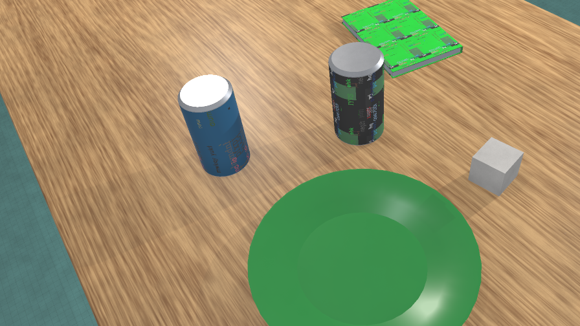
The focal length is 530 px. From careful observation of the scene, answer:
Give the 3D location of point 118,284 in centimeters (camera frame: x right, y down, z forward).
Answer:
(-19.4, 13.8, 59.9)

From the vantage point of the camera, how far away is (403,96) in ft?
2.461

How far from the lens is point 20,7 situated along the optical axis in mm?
1078

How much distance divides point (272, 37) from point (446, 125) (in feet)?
1.131

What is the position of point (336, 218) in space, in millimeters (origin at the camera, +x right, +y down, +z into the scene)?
(55, 65, 617)

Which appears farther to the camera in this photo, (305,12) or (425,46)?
(305,12)

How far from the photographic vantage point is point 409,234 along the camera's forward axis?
59.0cm

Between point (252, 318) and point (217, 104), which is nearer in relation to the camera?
point (252, 318)

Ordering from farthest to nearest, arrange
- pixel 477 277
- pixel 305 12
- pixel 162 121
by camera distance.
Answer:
pixel 305 12, pixel 162 121, pixel 477 277

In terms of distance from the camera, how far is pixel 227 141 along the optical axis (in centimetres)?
64.3

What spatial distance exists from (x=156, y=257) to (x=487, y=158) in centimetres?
39.8

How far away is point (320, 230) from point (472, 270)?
17.0cm

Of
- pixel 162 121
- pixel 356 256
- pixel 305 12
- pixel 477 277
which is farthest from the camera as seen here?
pixel 305 12

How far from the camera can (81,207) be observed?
0.685 m

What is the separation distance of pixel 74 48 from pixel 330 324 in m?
0.701

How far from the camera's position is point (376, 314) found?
1.744 feet

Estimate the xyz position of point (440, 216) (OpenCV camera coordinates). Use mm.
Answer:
(167, 59, 585)

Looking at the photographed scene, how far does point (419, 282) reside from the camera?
0.548m

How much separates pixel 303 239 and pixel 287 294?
0.238 ft

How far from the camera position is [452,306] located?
0.513 m

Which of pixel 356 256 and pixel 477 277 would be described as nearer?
pixel 477 277

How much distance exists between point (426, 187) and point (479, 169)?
65 mm

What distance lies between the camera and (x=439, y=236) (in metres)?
0.575
